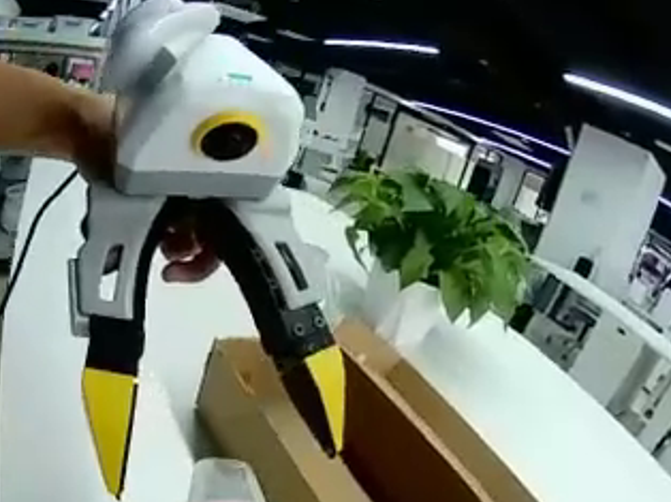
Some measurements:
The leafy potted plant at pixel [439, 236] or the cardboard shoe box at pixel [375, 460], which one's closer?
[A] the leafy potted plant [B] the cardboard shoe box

B

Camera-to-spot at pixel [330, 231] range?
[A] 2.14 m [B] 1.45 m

B

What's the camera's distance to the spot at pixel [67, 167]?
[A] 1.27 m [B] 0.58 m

A

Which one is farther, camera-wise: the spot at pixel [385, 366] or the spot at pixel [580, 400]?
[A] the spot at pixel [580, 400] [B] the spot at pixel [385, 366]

A

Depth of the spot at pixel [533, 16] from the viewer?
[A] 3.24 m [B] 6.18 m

A

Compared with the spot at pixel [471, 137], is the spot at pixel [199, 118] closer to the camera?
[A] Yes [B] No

A

